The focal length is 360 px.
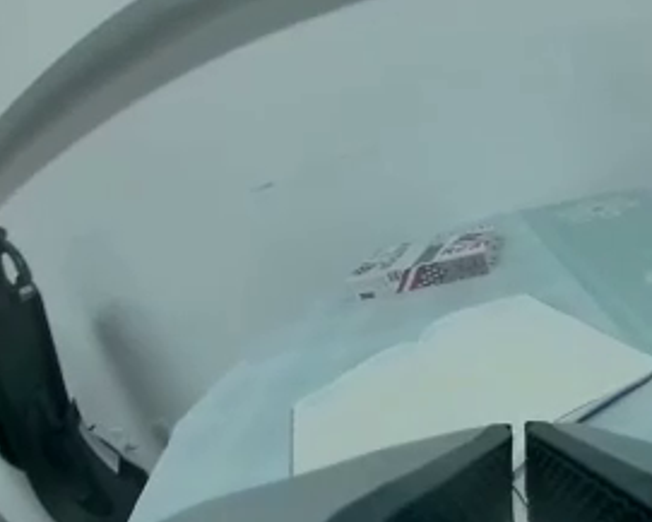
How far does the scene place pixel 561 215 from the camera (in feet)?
1.984

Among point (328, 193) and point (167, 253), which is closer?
point (328, 193)

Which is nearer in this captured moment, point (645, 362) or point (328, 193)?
point (645, 362)

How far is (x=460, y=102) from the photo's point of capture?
0.742 metres

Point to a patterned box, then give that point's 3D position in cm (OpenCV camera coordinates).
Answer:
(429,265), at (15.3, 0.8, 54.3)

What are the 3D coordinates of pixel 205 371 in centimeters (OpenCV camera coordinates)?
(-37.5, 32.5, 116.4)

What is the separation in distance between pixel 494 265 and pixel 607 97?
547 mm

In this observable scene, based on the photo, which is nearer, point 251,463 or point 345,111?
point 251,463

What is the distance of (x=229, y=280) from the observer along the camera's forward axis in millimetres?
1049

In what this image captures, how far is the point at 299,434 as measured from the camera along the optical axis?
1.113ft

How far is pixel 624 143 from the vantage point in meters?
0.620

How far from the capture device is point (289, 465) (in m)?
0.305

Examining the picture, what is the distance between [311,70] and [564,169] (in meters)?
0.641

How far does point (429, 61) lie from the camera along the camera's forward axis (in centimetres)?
74.4

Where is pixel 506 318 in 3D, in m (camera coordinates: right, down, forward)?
(0.189, 0.065, 0.357)

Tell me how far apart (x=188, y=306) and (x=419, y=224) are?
0.700 meters

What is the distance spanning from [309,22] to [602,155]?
2.525 feet

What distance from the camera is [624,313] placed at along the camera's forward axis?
0.257 m
